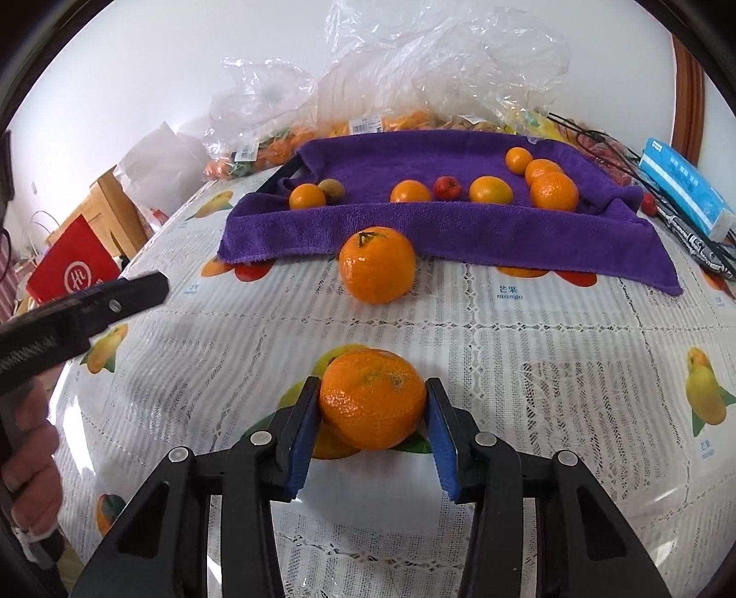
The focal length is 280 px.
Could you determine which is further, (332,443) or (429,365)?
(429,365)

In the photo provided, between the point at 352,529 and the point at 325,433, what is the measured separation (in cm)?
4.3

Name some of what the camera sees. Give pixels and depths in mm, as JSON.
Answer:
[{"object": "tablecloth", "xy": [529, 350], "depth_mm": 131}]

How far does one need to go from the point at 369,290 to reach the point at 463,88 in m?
0.329

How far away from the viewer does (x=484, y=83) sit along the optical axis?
232 mm

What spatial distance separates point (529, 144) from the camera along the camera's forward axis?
0.261 metres

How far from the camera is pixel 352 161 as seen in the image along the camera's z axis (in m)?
0.318

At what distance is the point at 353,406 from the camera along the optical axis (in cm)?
9.3

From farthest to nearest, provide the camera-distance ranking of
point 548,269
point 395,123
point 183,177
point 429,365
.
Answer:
point 183,177 → point 395,123 → point 548,269 → point 429,365

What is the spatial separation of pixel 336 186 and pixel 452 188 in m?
0.102

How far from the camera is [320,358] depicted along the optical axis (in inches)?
5.80

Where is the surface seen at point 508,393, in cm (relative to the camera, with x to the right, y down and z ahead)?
(6.3, 3.8, 11.8)

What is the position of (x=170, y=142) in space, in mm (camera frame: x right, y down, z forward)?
(-418, -350, 390)

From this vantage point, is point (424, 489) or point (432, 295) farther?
point (432, 295)

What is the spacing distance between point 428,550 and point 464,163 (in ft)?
1.126

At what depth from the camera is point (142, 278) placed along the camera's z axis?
10.6cm

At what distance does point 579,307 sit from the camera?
142 mm

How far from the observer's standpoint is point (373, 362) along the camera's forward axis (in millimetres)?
104
